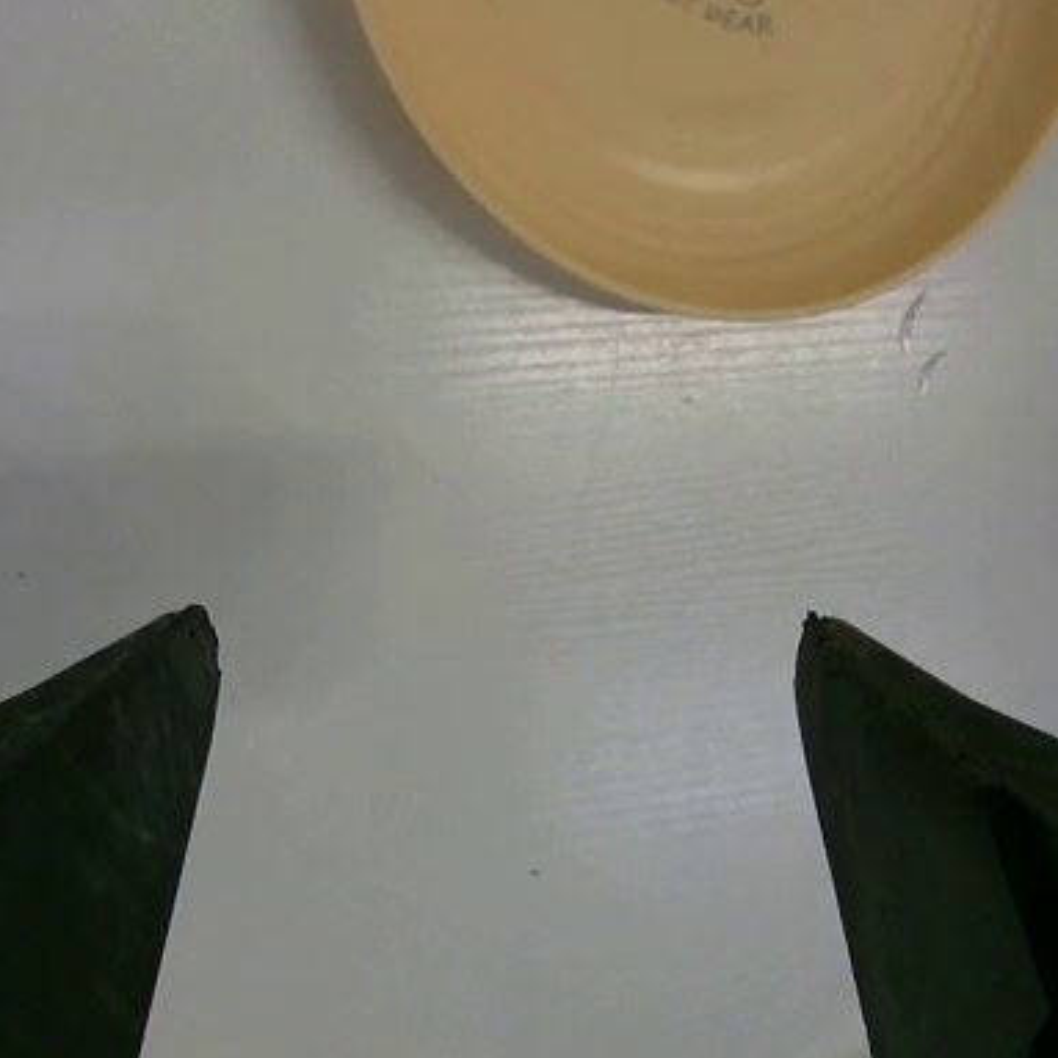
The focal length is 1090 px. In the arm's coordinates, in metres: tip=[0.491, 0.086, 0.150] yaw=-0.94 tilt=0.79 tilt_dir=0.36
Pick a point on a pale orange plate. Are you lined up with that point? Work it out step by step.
Pale orange plate: pixel (730, 64)
Going straight down, the gripper lands at: (395, 522)
Error right in the picture ≈ 0.087 m
Error up in the picture ≈ 0.115 m
Picture right, in the arm's axes = (cos(yaw), sin(yaw)) = (cos(-0.94), sin(-0.94)) = (0.590, -0.808)
Picture up, in the arm's axes = (-sin(yaw), cos(yaw)) = (0.808, 0.590)
Move = error right · picture right + error up · picture up = 0.087 · (0.590, -0.808) + 0.115 · (0.808, 0.590) = (0.144, -0.002) m
Target = tip + move = (0.491, 0.086) + (0.144, -0.002) = (0.635, 0.084) m
Distance to move = √(0.144² + (-0.002)²) = 0.144 m
Lined up (within 0.02 m)? 0.144 ≥ 0.02, so no
